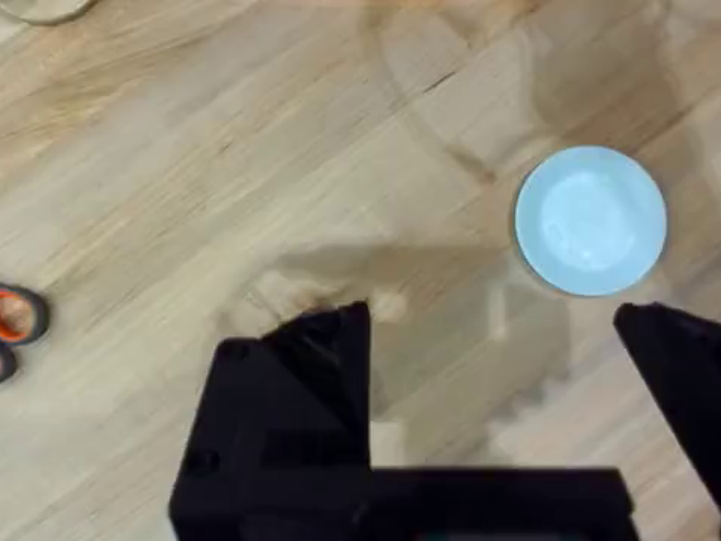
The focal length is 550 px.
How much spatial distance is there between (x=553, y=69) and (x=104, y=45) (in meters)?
0.355

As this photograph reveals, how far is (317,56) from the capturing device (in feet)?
1.425

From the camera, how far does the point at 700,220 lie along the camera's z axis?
42.0 cm

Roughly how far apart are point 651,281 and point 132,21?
1.489 ft

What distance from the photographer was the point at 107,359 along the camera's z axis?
419mm

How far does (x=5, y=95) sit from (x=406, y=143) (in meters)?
0.317

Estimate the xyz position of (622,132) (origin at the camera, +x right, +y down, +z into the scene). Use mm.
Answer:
(205, -108, 426)

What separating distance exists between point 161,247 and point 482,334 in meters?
0.256

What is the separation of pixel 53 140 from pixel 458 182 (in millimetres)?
318

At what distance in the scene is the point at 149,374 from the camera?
41.8 centimetres

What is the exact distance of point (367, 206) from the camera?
1.394ft

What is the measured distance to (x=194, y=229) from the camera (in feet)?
1.397

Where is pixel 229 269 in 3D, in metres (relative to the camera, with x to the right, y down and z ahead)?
(-0.101, 0.000, 0.423)

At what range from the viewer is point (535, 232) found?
1.362 ft

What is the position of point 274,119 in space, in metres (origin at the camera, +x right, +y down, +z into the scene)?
(-0.068, -0.118, 0.431)

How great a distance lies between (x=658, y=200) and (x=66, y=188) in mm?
456

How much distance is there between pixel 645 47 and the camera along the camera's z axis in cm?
43.1

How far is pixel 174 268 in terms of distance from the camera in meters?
0.424
